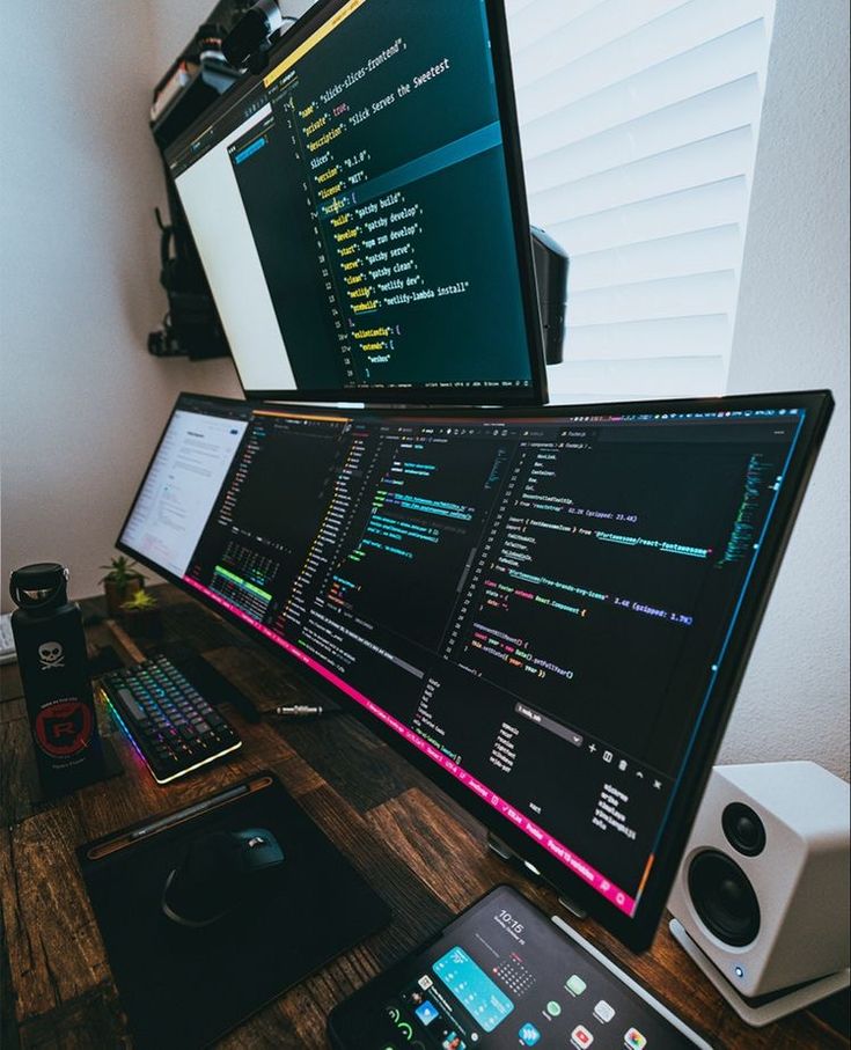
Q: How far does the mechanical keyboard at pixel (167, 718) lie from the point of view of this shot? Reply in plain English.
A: In camera coordinates, the mechanical keyboard at pixel (167, 718) has a depth of 94.1 cm.
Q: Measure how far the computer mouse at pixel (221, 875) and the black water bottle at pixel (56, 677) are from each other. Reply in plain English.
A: The computer mouse at pixel (221, 875) and the black water bottle at pixel (56, 677) are 30.6 cm apart.
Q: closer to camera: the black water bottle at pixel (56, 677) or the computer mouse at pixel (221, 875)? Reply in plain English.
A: Of the black water bottle at pixel (56, 677) and the computer mouse at pixel (221, 875), the lower depth value goes to the computer mouse.
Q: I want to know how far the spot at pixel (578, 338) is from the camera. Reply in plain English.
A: The spot at pixel (578, 338) appears at a camera distance of 116.0 cm.
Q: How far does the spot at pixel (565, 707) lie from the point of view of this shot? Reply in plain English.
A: In camera coordinates, the spot at pixel (565, 707) has a depth of 59.2 cm.
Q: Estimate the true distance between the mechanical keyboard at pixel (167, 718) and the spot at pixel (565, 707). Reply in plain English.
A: Taking depth into account, the mechanical keyboard at pixel (167, 718) and the spot at pixel (565, 707) are 58.0 cm apart.
